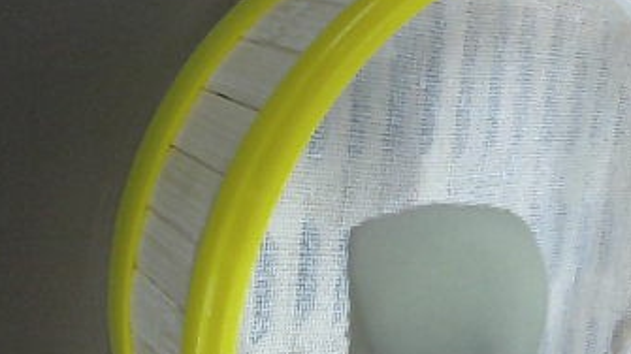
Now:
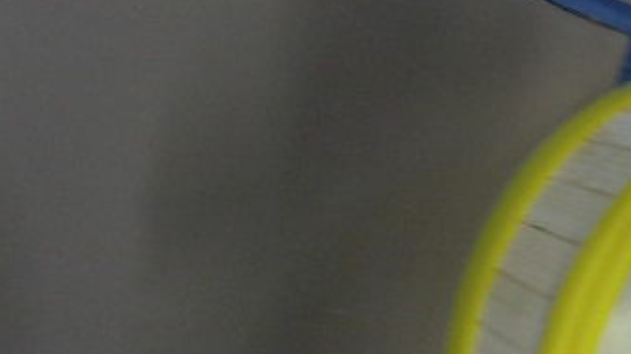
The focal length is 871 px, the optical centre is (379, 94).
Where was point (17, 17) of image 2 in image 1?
out of view
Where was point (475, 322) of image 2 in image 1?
[145, 207]
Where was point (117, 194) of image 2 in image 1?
out of view
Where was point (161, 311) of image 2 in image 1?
out of view
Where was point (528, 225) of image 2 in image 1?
[211, 92]
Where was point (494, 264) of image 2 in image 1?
[169, 138]
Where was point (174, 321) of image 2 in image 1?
out of view
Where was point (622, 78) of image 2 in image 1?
out of view
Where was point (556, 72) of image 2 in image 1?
out of view
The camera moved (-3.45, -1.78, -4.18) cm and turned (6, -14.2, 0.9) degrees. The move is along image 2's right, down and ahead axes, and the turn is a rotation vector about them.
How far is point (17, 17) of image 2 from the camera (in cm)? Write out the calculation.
Same point in image 1: out of view, so can't triangulate
Depth by eye ~ 23.5 cm
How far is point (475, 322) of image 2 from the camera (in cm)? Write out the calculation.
Same point in image 1: (145, 207)
Lens distortion: small
With the camera's turn undone = (145, 207) rotated by (-6, 14.2, -0.9) degrees = (367, 298)
Shift in x = 367 - 475 = -108 px
Pixels from centre = 367 - 379 = -12 px
Depth = (focal length * move right - pixels from centre * move ahead) / shift = (871 * (-3.45) - (-12) * (-4.18)) / (-108) = (-3004.95 - 50.16) / (-108) = -3055.11 / (-108) = 28.3 cm
